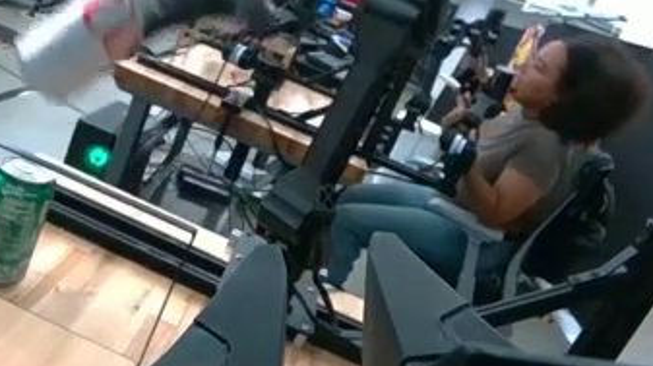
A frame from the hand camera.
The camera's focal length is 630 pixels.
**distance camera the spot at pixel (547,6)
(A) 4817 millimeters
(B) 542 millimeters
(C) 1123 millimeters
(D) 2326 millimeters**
A

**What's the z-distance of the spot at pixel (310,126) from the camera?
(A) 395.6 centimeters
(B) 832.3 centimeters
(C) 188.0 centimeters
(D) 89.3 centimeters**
C

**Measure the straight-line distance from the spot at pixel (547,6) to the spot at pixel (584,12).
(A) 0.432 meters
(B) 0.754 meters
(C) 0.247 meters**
C

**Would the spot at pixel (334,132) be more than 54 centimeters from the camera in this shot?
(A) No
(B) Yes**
B

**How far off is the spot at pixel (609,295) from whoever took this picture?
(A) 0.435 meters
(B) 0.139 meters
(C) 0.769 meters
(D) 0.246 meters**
C

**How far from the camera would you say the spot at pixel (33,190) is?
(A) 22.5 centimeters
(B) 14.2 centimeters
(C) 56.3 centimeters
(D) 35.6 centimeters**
C

